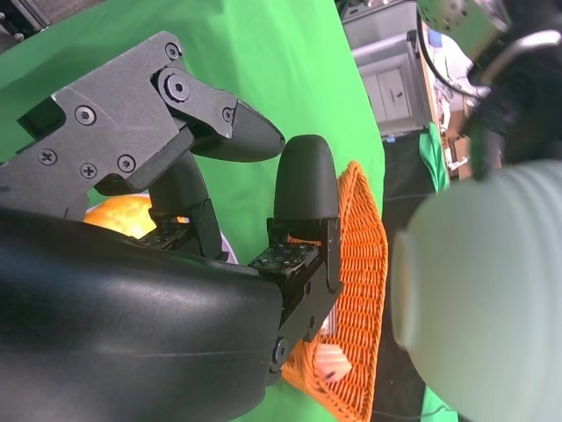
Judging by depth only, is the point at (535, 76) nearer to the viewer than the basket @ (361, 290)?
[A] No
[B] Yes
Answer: B
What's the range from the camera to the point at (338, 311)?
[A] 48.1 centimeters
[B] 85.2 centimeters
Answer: A
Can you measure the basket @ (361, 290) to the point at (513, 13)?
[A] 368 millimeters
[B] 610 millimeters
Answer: A
